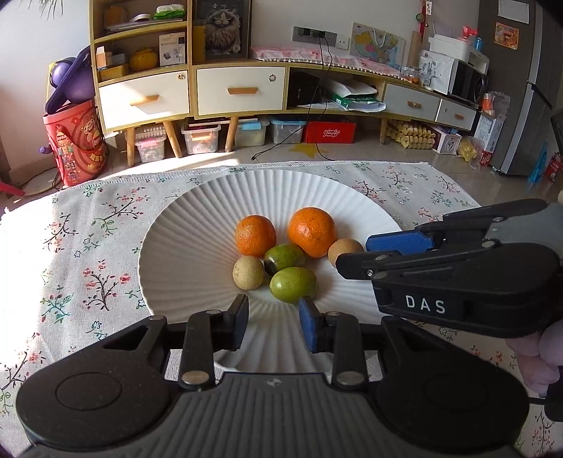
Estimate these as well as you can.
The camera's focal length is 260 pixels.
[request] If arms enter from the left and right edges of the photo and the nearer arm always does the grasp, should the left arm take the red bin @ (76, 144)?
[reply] yes
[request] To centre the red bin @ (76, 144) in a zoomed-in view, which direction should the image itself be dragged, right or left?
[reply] right
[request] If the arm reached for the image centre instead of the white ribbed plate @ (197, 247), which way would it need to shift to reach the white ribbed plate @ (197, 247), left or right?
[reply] left
